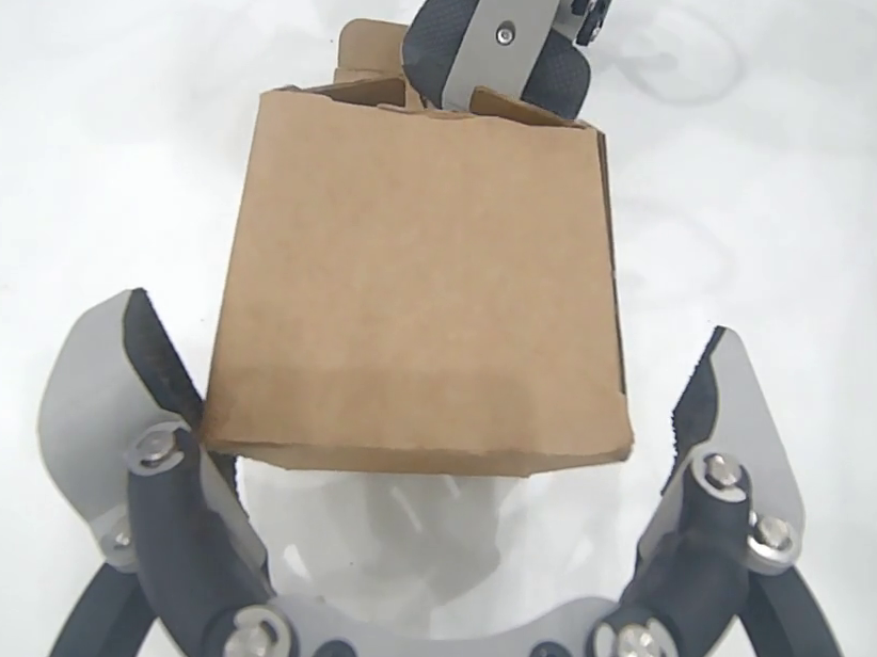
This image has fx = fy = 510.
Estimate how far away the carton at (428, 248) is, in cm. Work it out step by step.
Actual size ≈ 7.7 cm
Edges: (234, 241), (612, 256)
Size in the image = √((612 - 234)² + (256 - 241)²) = 378 px
Depth = focal length · actual size / size in the image = 510 · 7.7 / 378 = 10.4 cm
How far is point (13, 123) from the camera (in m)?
0.194
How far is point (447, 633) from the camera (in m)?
0.152
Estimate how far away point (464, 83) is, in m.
0.147
